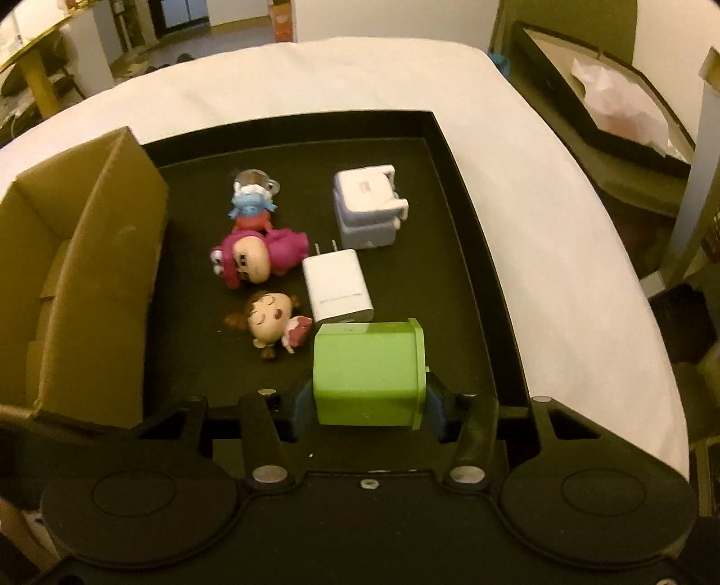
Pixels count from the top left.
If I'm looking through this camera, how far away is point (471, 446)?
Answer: 65mm
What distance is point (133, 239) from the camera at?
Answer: 169mm
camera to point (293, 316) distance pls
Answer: 211mm
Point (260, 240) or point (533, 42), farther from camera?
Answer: point (533, 42)
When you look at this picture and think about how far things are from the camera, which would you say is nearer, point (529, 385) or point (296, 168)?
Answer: point (529, 385)
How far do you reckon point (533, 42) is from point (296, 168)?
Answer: 521mm
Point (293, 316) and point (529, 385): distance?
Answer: 159mm
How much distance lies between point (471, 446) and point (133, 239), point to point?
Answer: 211mm
